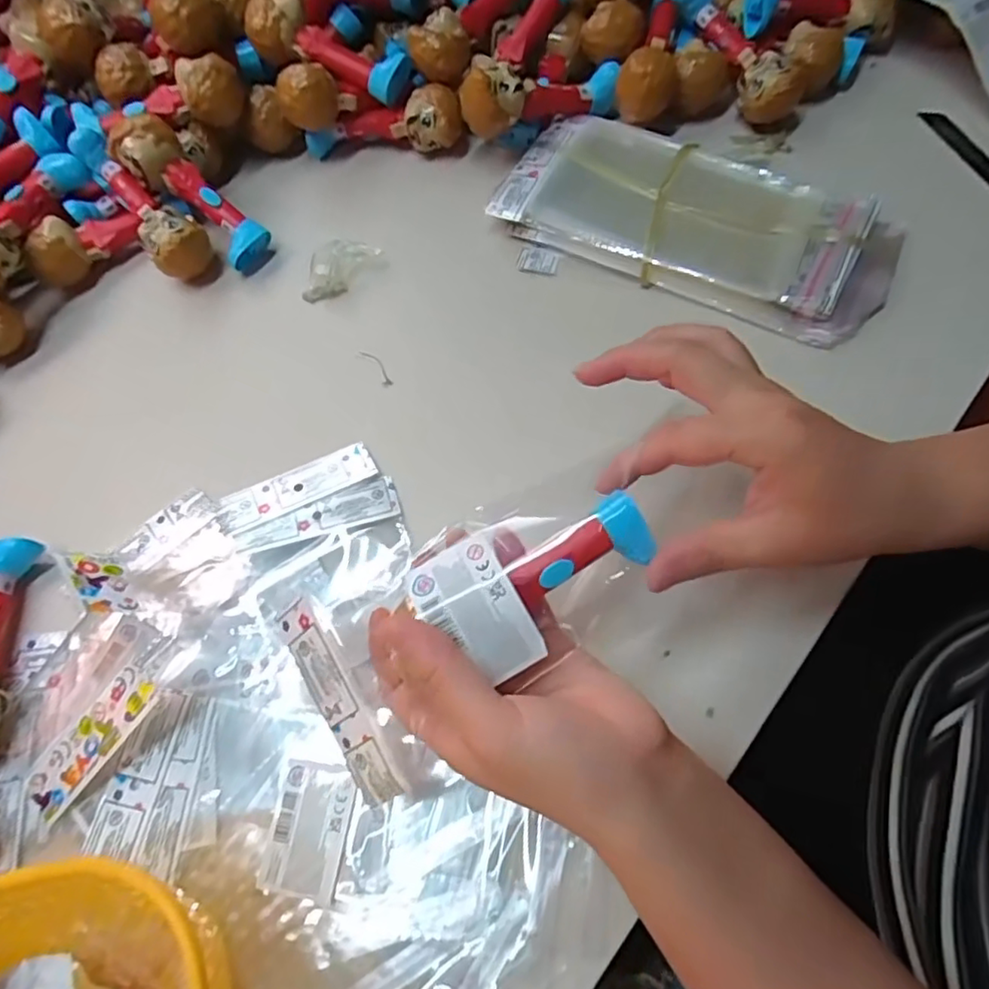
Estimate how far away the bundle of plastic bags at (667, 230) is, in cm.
43.4
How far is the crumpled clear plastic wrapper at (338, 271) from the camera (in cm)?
44.9
